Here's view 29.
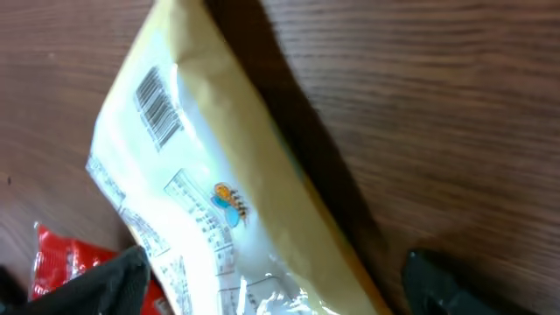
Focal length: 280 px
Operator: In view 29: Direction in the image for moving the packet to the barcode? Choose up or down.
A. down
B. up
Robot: B.
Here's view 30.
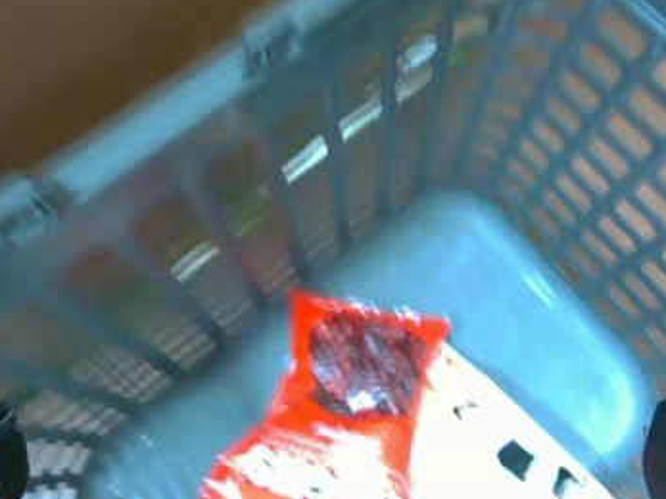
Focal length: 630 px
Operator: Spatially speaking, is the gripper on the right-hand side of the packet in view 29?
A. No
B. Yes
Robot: B.
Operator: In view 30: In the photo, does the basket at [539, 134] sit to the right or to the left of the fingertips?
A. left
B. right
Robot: B.
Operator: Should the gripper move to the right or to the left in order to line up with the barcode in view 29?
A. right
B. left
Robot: B.
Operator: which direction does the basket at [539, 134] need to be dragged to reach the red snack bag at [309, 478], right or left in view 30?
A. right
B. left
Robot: B.
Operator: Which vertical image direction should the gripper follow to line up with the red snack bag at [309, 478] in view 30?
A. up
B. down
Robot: B.
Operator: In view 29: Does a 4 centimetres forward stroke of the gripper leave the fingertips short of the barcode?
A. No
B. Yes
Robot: A.
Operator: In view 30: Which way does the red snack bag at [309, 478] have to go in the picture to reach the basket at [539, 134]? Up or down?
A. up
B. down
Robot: A.
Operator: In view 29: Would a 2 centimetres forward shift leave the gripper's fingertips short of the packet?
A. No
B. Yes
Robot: A.
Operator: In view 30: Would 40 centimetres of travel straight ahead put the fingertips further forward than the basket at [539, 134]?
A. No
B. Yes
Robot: B.
